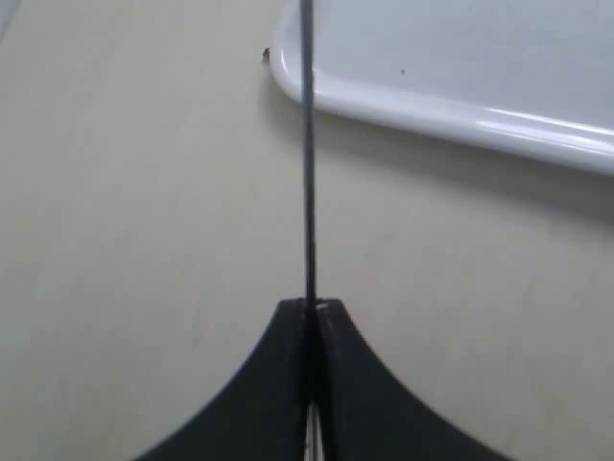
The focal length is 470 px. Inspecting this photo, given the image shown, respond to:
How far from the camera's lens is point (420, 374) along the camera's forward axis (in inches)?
6.56

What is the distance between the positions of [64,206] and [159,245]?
0.065 meters

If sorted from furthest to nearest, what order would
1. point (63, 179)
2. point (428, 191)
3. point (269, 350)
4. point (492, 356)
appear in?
point (63, 179) → point (428, 191) → point (492, 356) → point (269, 350)

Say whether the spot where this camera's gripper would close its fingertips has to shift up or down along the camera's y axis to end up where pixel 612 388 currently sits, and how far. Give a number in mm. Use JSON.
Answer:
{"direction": "down", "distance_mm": 24}

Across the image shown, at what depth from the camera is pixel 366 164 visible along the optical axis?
0.194 m

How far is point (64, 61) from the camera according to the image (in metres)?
0.274

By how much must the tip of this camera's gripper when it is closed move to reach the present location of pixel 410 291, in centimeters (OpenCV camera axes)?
(3.7, -0.1, 5.5)

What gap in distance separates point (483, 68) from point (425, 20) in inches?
1.33

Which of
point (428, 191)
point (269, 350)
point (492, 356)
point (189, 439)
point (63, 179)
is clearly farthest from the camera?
point (63, 179)

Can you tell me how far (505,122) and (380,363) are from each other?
12.3cm

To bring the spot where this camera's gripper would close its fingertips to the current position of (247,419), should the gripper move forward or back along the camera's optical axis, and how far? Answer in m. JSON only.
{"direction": "back", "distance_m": 0.051}

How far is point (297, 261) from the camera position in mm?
193

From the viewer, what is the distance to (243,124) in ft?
0.721

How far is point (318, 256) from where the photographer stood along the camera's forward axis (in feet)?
0.624

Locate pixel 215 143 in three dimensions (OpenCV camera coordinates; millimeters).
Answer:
(-42, -31, 222)

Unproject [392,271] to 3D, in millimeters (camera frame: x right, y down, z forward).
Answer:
(33, 24, 179)

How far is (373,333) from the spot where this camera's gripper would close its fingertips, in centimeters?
6.2

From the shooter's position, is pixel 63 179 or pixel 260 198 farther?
pixel 63 179

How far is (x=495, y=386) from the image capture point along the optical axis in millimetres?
158

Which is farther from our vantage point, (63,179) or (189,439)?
(63,179)

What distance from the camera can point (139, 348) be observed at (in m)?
0.208

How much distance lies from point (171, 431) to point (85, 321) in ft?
0.220

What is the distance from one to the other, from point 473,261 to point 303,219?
0.068 metres

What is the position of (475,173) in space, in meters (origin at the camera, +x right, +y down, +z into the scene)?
(0.064, -0.013, 0.178)

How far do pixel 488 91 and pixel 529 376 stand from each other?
103 millimetres

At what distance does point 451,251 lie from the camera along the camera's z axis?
0.570 ft
